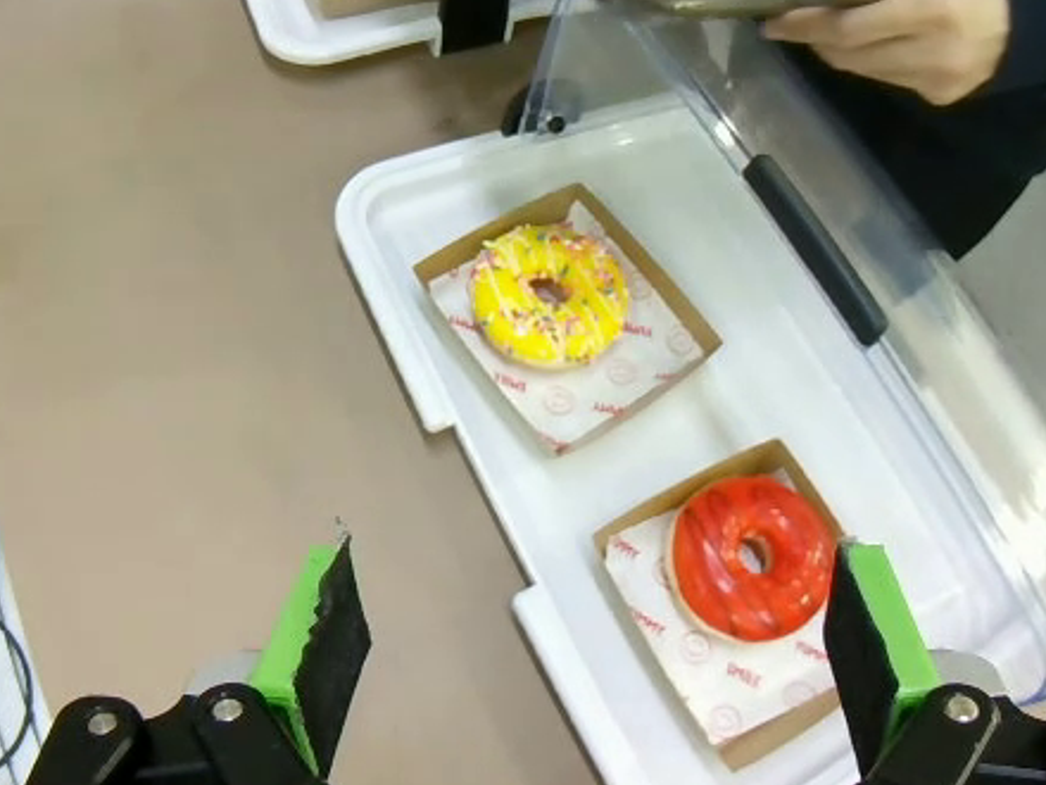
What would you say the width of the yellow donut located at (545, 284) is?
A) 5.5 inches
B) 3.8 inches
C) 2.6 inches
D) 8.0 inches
B)
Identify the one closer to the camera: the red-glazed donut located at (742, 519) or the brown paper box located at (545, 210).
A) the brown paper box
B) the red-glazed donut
B)
